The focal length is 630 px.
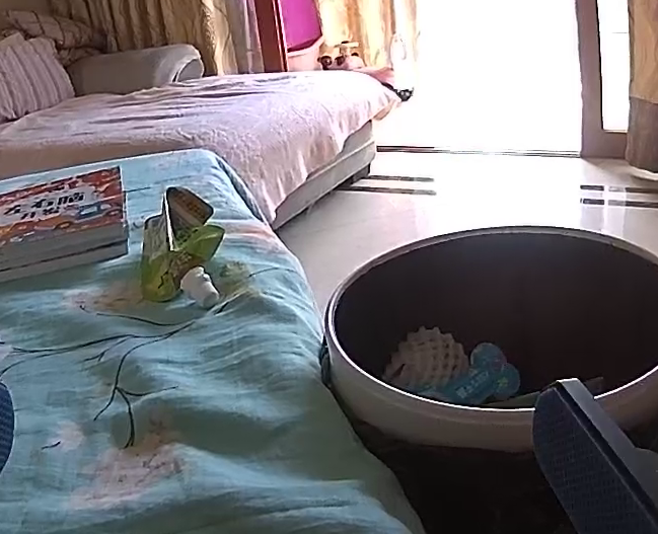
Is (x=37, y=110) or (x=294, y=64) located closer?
(x=37, y=110)

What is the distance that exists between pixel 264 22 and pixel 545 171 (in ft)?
4.450

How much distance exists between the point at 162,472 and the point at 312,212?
1.757m

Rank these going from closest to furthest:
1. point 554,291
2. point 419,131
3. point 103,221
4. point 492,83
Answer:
point 554,291 → point 103,221 → point 419,131 → point 492,83

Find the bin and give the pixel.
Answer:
(510, 346)

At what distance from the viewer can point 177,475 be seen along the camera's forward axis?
25.8cm

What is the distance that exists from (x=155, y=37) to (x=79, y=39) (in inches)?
15.37

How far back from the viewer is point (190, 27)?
2517 mm

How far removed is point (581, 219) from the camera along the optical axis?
1.715 meters

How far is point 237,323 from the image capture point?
15.06 inches

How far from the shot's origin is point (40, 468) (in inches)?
10.77

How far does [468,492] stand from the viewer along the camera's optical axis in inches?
9.71

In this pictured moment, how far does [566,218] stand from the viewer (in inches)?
68.66

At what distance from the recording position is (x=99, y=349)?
1.235ft

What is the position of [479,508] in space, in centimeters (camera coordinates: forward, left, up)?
(24.5, -6.4, -10.2)

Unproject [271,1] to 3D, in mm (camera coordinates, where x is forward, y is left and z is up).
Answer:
(2520, 237, 1143)

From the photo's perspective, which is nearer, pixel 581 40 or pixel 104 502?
pixel 104 502

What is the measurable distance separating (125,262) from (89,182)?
0.579 ft
